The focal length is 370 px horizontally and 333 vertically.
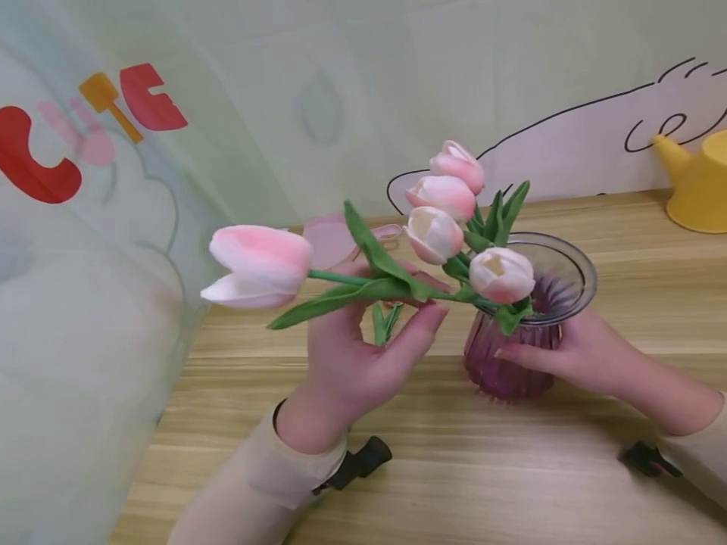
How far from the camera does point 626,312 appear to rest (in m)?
0.479

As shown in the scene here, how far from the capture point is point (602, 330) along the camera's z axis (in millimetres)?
328

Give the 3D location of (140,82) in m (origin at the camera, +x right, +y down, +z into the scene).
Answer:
(-0.307, -0.289, 0.507)

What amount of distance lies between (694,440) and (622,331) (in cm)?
18.7

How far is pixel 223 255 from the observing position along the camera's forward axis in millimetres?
155

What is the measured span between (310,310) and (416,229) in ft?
0.316

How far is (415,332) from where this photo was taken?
23.2cm

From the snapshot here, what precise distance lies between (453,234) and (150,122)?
0.533 m

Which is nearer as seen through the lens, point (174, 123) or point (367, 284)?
point (367, 284)

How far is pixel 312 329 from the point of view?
9.38 inches

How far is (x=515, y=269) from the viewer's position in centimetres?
18.7

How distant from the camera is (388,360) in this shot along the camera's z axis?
0.771 feet

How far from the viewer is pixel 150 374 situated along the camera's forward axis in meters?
0.496

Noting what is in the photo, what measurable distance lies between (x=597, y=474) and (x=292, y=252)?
0.417 metres

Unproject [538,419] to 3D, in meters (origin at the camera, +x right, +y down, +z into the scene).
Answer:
(0.198, 0.186, 0.422)

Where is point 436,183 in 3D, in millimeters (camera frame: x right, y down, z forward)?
(47, -63, 238)

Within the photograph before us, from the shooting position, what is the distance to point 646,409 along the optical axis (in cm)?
31.8

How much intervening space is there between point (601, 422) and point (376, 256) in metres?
0.380

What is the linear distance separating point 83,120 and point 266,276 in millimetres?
445
